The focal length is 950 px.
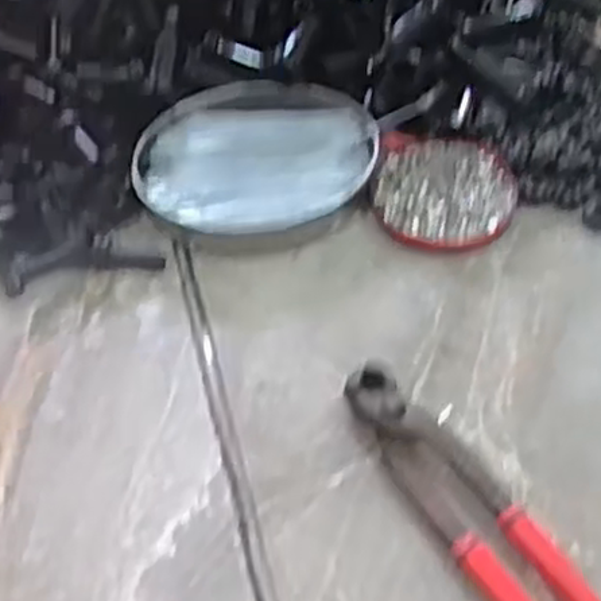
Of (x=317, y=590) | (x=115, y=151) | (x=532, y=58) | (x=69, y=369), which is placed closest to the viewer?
(x=317, y=590)

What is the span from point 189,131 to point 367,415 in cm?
20.5

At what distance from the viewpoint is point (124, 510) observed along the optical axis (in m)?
0.433

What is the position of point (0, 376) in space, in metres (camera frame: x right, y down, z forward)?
(-0.145, 0.036, 0.478)

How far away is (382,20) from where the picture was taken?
0.574 metres

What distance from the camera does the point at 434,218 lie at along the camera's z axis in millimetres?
527

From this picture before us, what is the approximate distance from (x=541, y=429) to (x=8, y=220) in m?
0.296

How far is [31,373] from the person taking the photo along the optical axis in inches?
18.83

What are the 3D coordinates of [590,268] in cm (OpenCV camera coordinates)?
(15.8, -1.7, 50.8)

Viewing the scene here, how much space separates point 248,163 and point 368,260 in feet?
0.298

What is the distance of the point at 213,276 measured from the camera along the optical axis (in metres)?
0.510

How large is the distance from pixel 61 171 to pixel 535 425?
0.283 m

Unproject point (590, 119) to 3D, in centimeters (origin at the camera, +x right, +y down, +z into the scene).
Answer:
(17.8, -11.1, 56.5)

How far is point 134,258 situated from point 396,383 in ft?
0.520

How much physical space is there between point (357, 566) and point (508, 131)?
276mm

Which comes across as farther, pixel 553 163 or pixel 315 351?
pixel 553 163

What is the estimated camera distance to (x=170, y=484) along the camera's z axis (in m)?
0.440

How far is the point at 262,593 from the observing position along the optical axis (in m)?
0.408

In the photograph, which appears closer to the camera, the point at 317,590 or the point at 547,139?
the point at 317,590

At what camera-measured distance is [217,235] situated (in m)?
0.525

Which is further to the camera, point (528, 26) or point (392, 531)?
point (528, 26)

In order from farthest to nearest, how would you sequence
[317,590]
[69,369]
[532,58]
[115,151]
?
[532,58] > [115,151] > [69,369] > [317,590]

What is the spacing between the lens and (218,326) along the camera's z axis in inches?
19.30
